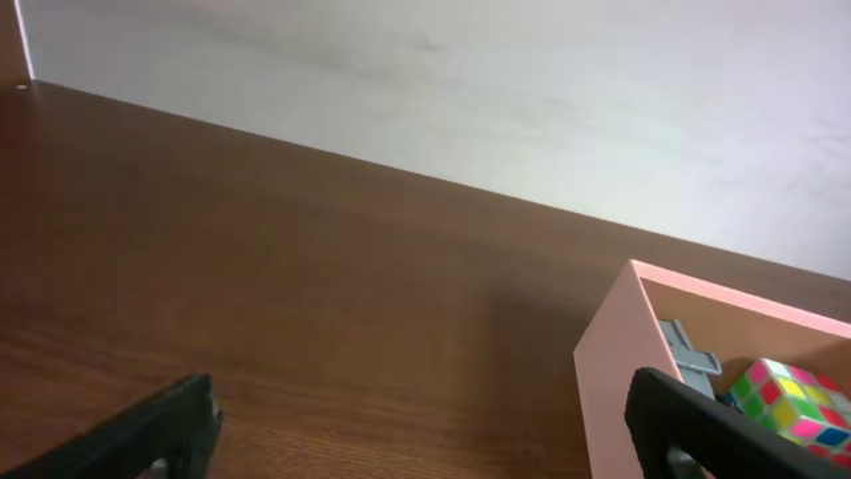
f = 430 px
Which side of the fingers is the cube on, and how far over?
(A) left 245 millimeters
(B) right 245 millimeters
B
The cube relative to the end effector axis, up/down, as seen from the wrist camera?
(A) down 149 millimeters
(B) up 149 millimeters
A
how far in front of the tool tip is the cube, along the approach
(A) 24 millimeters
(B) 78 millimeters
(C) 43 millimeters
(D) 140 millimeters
D
